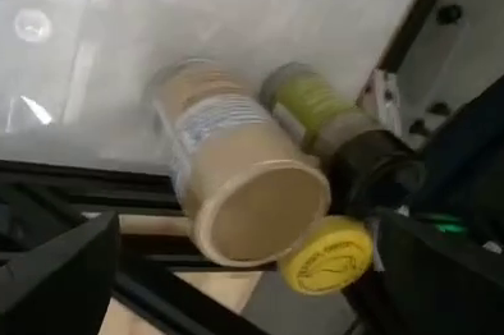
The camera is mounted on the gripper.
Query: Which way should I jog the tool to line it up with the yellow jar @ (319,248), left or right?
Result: right
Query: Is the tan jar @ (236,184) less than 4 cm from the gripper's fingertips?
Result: no
